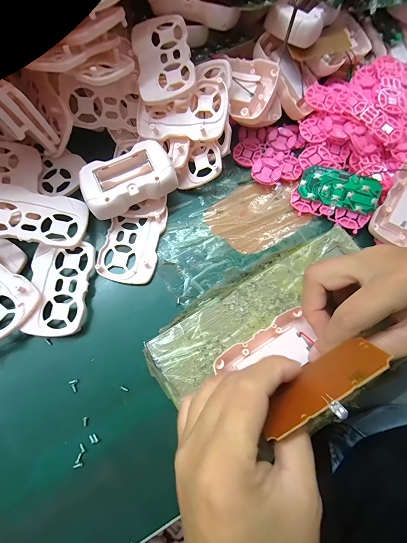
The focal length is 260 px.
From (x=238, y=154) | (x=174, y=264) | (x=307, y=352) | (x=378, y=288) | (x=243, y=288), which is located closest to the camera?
(x=378, y=288)

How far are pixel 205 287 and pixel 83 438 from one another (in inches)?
6.20

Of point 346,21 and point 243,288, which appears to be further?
point 346,21

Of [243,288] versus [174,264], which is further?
[174,264]

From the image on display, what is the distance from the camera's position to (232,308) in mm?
213

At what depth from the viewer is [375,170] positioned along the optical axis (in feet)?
0.862

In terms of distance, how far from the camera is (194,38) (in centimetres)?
25.9

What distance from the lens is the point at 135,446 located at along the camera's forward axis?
0.205 metres

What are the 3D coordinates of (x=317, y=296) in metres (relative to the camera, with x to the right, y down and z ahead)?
(0.079, 0.018, 0.177)

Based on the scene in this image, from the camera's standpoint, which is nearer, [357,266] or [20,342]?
[357,266]

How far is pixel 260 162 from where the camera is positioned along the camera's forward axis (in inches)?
10.76

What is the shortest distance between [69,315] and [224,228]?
0.166 metres

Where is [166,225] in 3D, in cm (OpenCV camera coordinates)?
(-3.8, -4.7, 25.8)

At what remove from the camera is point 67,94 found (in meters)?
0.244

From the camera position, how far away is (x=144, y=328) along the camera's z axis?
23.4cm

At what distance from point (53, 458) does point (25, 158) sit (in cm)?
27.3

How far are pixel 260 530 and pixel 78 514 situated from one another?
162mm

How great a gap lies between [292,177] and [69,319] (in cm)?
26.0

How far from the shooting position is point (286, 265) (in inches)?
8.81

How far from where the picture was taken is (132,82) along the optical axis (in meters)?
0.256

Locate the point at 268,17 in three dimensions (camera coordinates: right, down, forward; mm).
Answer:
(64, -249, 251)

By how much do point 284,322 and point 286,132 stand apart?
212 millimetres

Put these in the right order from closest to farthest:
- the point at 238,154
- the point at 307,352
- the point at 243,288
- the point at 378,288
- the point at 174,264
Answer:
the point at 378,288 → the point at 307,352 → the point at 243,288 → the point at 174,264 → the point at 238,154
